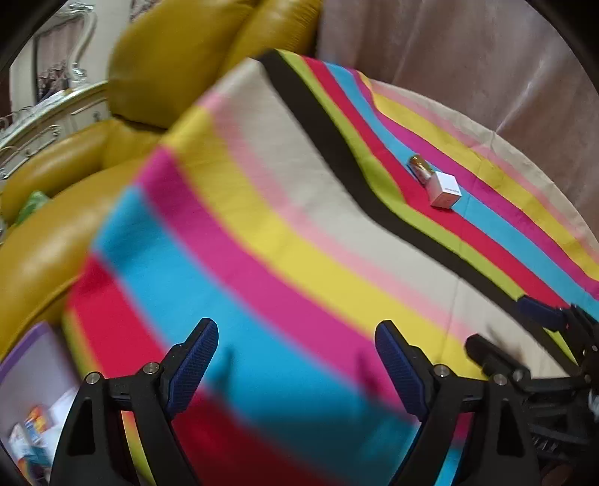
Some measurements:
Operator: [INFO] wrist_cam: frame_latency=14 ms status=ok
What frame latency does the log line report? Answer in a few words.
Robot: 14 ms
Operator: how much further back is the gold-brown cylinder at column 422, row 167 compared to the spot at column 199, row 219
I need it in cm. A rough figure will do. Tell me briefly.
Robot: About 12 cm.
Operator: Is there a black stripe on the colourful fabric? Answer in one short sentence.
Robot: Yes, the fabric has a black stripe.
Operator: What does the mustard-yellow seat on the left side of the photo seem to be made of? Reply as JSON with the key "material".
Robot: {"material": "leather or faux leather"}
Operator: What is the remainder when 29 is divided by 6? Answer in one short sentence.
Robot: The remainder is 5.
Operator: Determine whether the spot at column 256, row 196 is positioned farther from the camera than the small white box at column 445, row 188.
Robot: no
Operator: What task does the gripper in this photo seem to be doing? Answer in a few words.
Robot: Picking up small objects
